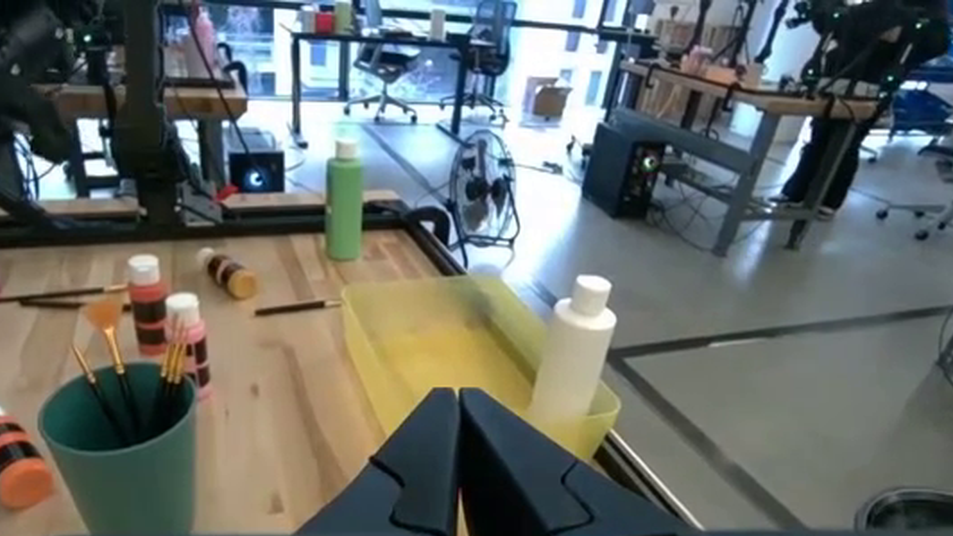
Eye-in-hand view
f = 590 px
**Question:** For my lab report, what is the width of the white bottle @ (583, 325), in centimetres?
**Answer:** 4.7

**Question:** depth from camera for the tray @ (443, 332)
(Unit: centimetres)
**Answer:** 67.7

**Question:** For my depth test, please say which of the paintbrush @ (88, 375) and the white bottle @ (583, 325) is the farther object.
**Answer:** white bottle

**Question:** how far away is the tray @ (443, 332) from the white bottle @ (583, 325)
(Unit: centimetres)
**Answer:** 24.8

